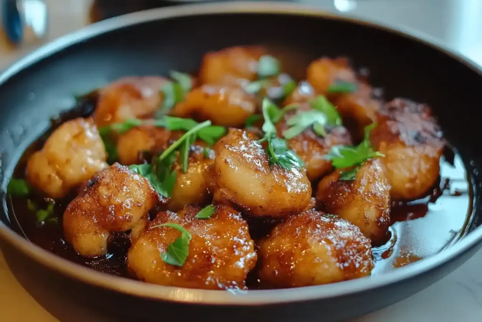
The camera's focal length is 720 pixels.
Next: the cilantro sprig at pixel 166,162 or the point at 341,38, which is closer to the camera?
Answer:
The cilantro sprig at pixel 166,162
What's the depth of the point at 201,177 in this frame?
Answer:
323 mm
What's the camera depth reading for the point at 467,103?
Answer:
379 mm
Would the caramelized glazed chunk at pixel 205,250 be more than 200 mm from the camera in this shot? (yes/no)
Answer:
Yes
